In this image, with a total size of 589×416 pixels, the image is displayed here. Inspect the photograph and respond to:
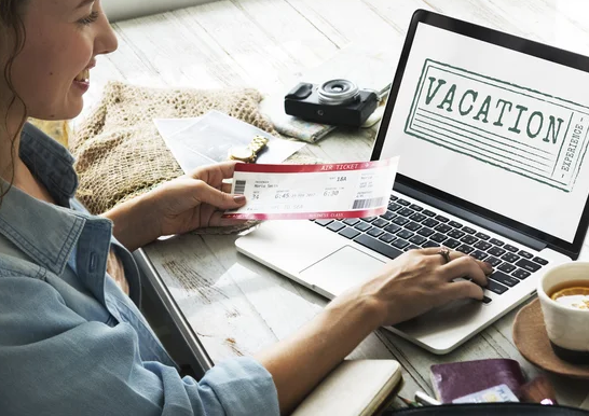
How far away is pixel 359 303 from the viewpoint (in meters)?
1.09

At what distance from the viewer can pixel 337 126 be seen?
1565 millimetres

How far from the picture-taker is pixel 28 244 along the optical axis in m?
0.93

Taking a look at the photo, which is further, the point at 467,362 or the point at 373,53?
the point at 373,53

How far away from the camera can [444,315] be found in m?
1.11

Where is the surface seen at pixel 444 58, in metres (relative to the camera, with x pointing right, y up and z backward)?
(0.22, 0.22, -1.33)

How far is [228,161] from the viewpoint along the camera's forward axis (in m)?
1.43

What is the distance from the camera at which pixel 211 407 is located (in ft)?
3.17

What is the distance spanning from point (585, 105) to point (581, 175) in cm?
9

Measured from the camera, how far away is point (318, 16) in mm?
2022

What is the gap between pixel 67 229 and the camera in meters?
1.00

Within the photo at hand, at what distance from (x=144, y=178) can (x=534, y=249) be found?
24.5 inches

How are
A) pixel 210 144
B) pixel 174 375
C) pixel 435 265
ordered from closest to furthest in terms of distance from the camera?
pixel 174 375
pixel 435 265
pixel 210 144

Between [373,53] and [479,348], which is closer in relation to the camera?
[479,348]

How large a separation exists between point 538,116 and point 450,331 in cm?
34

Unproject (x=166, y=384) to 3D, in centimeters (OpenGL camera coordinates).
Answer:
(-13, -19, -95)

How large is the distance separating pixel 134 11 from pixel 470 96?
115cm

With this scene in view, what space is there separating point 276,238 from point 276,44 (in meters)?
0.73

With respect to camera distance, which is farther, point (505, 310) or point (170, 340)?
point (170, 340)

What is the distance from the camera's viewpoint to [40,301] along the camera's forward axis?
0.89 m

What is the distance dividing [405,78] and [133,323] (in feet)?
1.86

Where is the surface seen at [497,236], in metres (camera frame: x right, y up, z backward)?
(0.28, -0.04, -1.24)

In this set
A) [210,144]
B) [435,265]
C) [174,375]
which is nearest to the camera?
[174,375]
